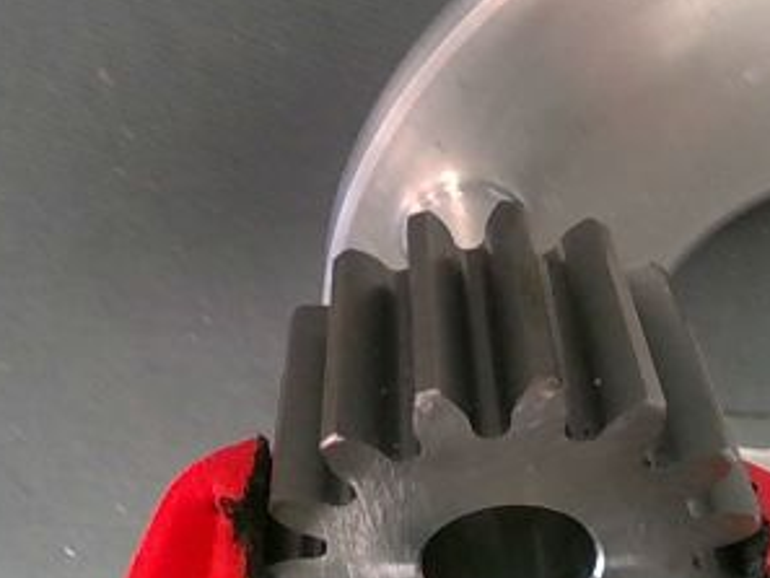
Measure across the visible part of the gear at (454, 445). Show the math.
True span: about 3.6 cm
Endpoints: (276, 452), (724, 435)
Apparent span = sqrt((724 - 276)^2 + (452 - 435)^2) = 448 px
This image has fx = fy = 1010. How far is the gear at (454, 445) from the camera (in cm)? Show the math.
Distance = focal length * true span / apparent span = 1010 * 3.6 / 448 = 8.1 cm
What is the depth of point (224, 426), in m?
0.15
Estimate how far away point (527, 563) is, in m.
0.09
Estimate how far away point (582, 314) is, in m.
0.08
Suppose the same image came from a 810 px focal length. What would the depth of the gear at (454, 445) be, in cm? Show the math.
Distance = focal length * true span / apparent span = 810 * 3.6 / 448 = 6.5 cm
